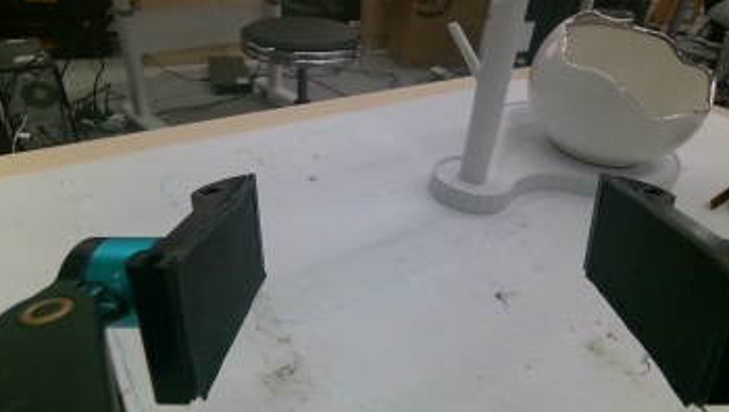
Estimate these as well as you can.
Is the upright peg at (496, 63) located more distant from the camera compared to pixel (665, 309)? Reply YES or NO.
YES.
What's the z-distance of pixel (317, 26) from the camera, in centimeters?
122
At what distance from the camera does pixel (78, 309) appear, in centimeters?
6
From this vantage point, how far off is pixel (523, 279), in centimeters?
26
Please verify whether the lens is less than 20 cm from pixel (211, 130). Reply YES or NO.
NO.
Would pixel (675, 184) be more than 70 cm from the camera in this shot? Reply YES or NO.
NO.
